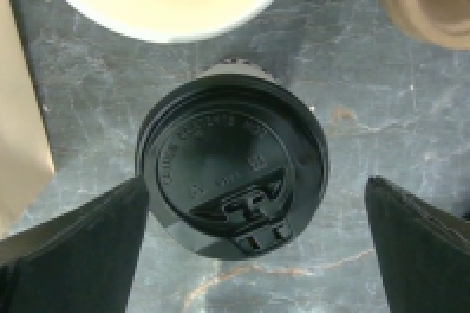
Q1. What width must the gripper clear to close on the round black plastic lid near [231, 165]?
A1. 3.4 in

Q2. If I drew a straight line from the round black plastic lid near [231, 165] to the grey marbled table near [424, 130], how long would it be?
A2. 7.4 in

